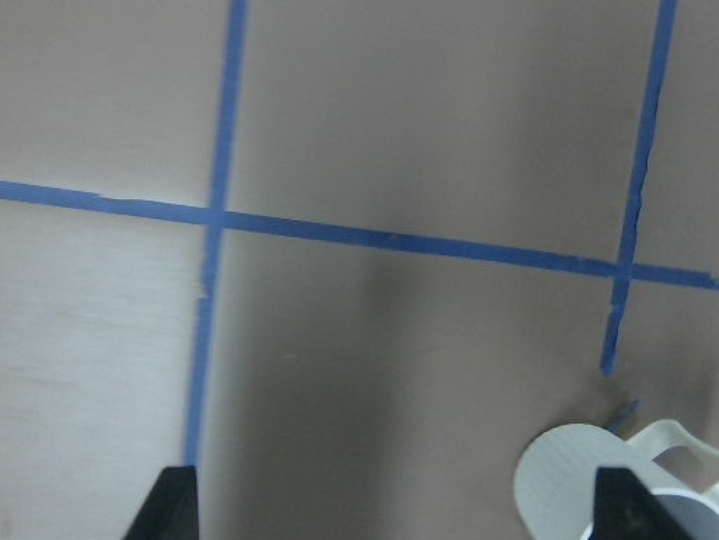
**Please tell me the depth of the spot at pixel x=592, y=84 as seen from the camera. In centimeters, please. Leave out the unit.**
42

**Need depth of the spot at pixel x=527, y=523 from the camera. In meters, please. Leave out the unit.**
0.42

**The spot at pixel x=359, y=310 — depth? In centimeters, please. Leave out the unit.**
42

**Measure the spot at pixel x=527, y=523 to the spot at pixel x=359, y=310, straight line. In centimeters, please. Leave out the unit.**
17

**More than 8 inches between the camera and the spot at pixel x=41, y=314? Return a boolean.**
True

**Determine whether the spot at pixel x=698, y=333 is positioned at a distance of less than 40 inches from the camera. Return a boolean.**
True

